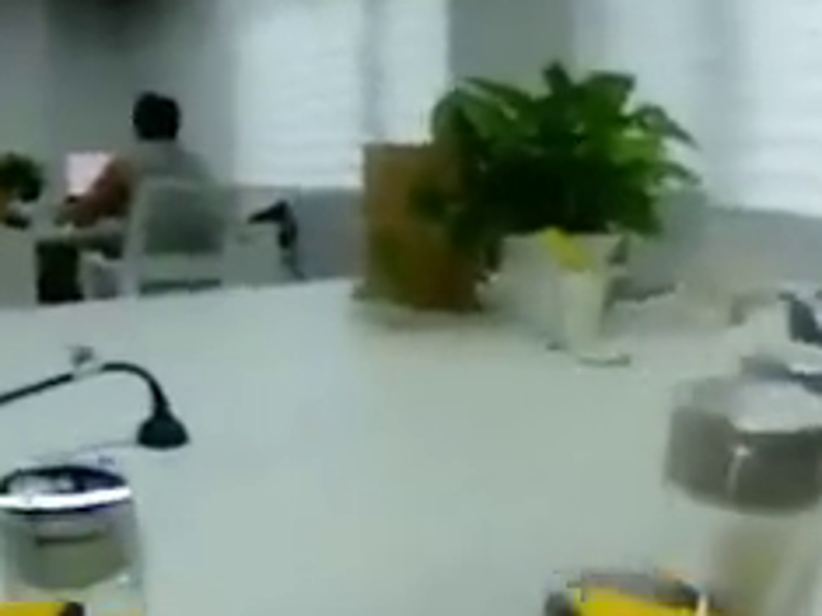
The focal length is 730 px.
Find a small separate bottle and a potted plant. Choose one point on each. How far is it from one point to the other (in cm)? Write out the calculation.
Small separate bottle: at (64, 519), depth ≈ 18.8 cm
Potted plant: at (561, 169), depth ≈ 92.4 cm
Gap across the image ≈ 44.5 cm
Depth gap = 92.4 − 18.8 = 73.6 cm
Total distance = √(gap across the image² + depth gap²) = √(44.5² + 73.6²) = 86.0 cm
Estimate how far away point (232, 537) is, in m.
0.364
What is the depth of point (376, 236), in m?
1.158
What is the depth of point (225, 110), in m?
4.584
